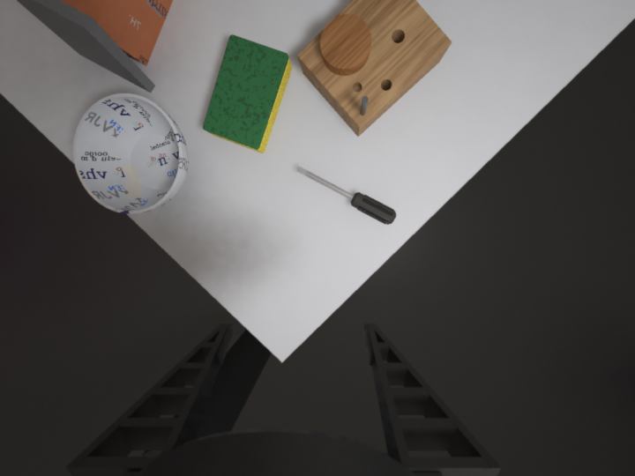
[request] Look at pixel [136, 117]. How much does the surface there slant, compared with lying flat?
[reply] 53°
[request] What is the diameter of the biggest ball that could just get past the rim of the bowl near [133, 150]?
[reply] 113 mm
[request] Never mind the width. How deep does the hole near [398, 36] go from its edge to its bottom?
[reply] 17 mm
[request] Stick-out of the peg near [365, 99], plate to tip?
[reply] 32 mm
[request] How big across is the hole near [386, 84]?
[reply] 10 mm
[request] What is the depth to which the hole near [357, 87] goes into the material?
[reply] 9 mm
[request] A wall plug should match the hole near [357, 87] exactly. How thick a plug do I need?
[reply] 9 mm
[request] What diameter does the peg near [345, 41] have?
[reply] 46 mm
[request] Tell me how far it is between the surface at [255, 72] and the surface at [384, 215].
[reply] 196 mm
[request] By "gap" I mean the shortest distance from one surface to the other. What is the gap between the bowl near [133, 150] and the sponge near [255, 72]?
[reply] 21 mm
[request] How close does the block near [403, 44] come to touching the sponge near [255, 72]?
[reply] 12 mm
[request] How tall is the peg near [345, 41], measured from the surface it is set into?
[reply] 13 mm
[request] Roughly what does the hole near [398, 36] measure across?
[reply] 12 mm
